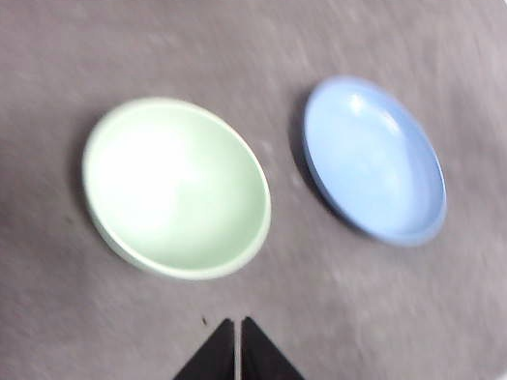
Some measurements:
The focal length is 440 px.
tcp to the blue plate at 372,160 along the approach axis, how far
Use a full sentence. The approach-axis offset between the TCP and the blue plate at 372,160 is 39.4 cm.
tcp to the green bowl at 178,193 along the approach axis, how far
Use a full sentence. The approach-axis offset between the TCP and the green bowl at 178,193 is 23.5 cm.
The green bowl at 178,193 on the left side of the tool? yes
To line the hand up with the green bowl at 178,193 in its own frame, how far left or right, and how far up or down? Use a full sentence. To center the green bowl at 178,193 on the tool axis, the gripper moves 4.9 cm left and 2.9 cm down.
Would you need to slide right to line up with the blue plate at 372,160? yes
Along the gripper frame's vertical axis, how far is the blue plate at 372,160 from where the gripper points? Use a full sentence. The gripper's vertical error to the blue plate at 372,160, expressed in its own frame, is 3.5 cm down.
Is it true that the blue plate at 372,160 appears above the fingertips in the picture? Yes.
